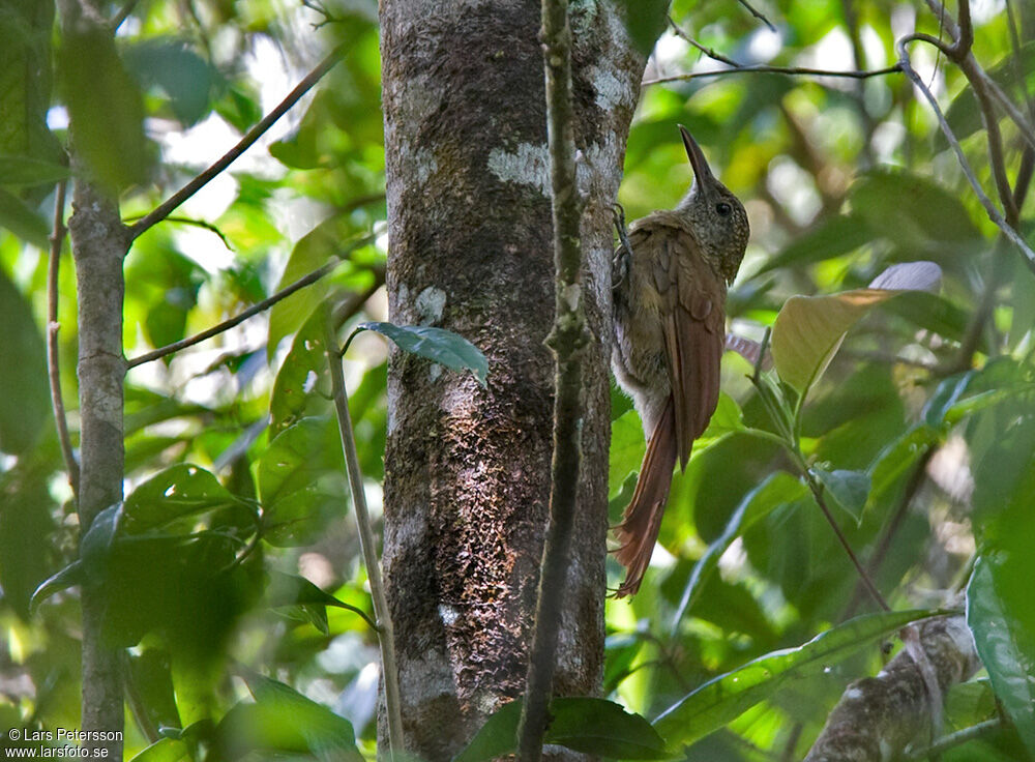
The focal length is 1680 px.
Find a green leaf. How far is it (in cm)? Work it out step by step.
Location: (770, 676)
Edge pixels: (658, 730), (936, 612)
Span in the image = √((936 - 658)² + (730 - 612)²) = 302 px
True span ≈ 15.5 cm
Distance from the camera = focal length · true span / span in the image = 1680 · 15.5 / 302 = 86.2 cm
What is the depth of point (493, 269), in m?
0.76
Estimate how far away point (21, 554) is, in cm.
55.2
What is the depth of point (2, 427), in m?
0.51
